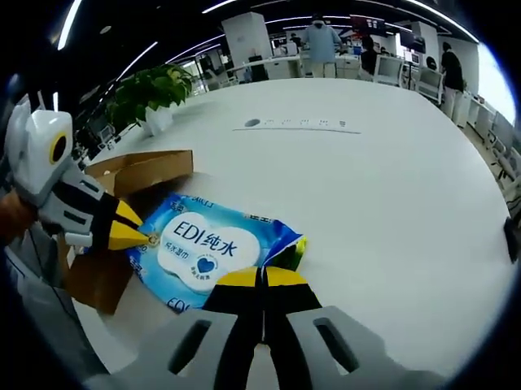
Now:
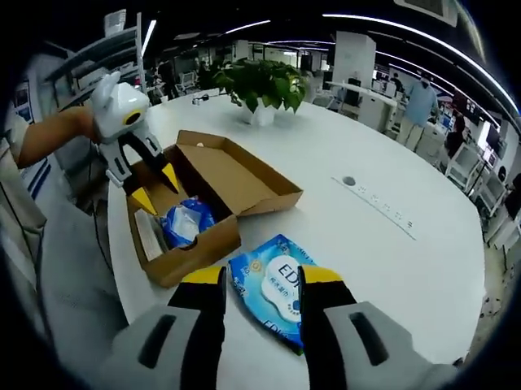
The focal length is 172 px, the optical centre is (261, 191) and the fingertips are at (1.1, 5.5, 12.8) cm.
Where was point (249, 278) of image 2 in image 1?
[147, 254]
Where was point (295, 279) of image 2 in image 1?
[196, 233]
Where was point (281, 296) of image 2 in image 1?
[180, 261]
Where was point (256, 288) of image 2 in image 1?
[155, 262]
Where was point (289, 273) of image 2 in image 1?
[186, 229]
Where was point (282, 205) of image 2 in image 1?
[172, 174]
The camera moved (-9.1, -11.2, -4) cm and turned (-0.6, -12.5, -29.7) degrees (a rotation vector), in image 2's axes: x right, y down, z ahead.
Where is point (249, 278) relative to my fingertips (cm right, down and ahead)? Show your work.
Match in image 1: (147, 254)
Lens distortion: too large to triangulate
Depth by eye ≈ 21.2 cm
Right of the camera ≈ -1.6 cm
Down from the camera ≈ 11.8 cm
Offset = (right, down, depth) − fingertips = (-1.6, 11.8, 21.2) − (1.1, 5.5, 12.8) = (-2.7, 6.3, 8.4) cm
Is that point where the fingertips would close? no
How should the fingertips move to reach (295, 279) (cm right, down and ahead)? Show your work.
Match in image 1: (196, 233)
Lens distortion: too large to triangulate
Depth by eye ≈ 21.3 cm
Right of the camera ≈ 4.8 cm
Down from the camera ≈ 12.1 cm
Offset = (right, down, depth) − fingertips = (4.8, 12.1, 21.3) − (1.1, 5.5, 12.8) = (3.7, 6.6, 8.5) cm
Is that point where the fingertips would close? no
